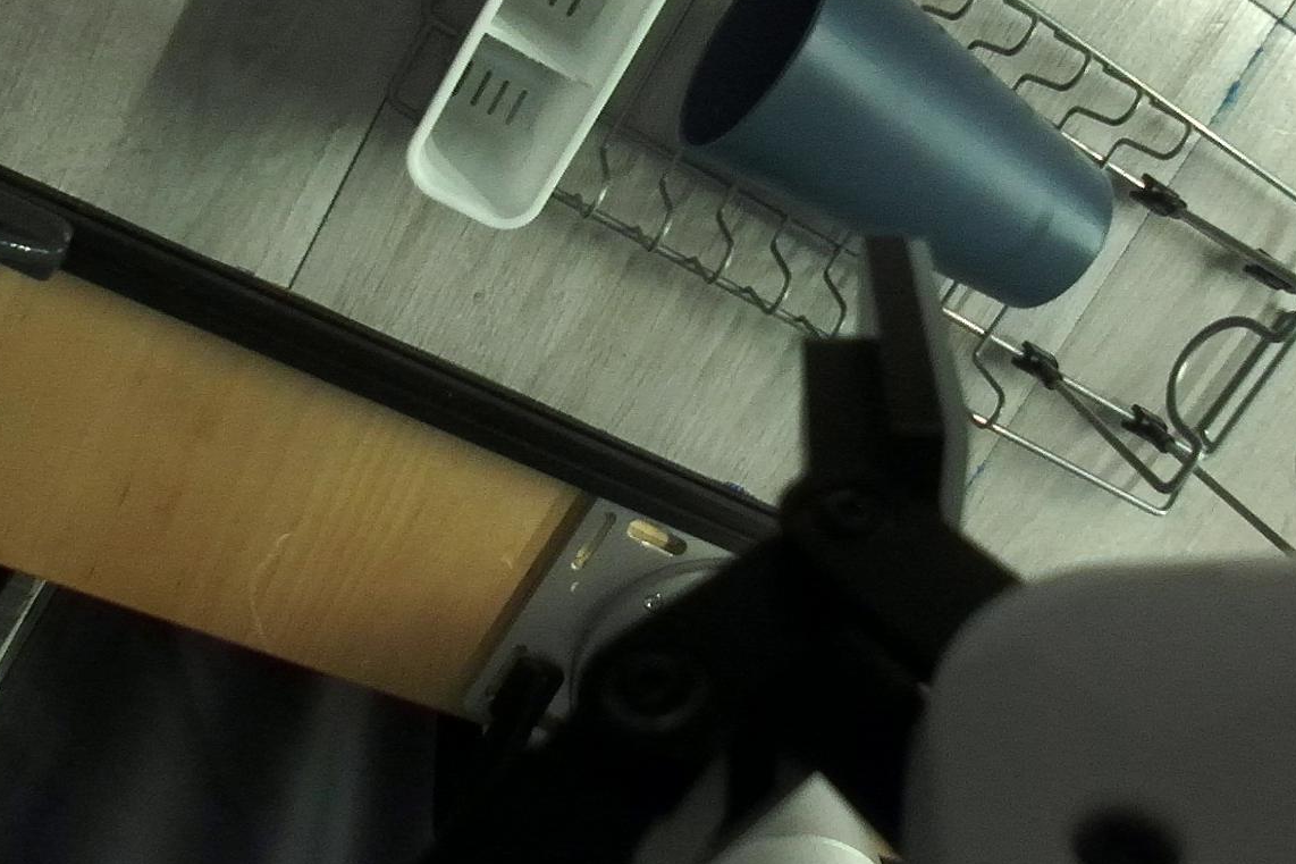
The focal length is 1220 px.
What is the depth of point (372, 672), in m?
0.541
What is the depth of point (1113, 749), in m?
0.070
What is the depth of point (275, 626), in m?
0.525
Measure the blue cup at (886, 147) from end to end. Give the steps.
Real size ≈ 15.1 cm
Opposite edges: (726, 12), (1059, 293)
Apparent size = √((1059 - 726)² + (293 - 12)²) = 436 px
